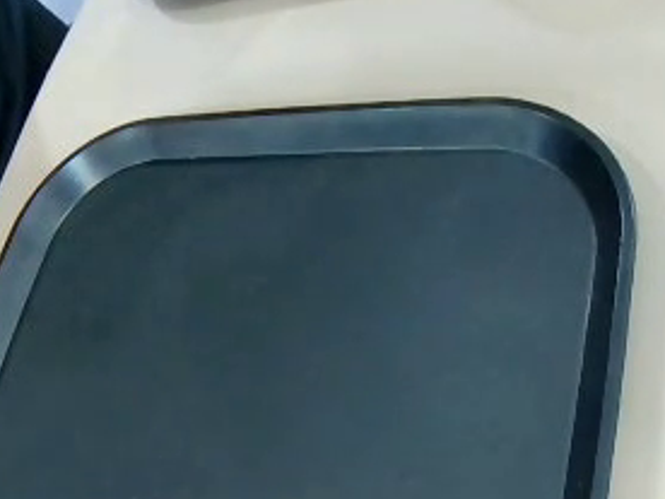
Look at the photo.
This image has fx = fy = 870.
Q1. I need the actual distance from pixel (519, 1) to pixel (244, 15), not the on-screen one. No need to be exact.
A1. 14 cm

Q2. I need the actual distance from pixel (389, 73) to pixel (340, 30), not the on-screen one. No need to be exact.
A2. 4 cm

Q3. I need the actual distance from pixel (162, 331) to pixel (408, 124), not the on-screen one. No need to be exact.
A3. 12 cm

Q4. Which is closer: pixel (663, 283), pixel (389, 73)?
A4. pixel (663, 283)

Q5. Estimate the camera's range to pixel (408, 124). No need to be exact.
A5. 34 cm

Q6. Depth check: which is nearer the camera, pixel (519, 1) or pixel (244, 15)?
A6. pixel (519, 1)

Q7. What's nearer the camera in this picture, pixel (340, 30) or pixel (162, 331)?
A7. pixel (162, 331)

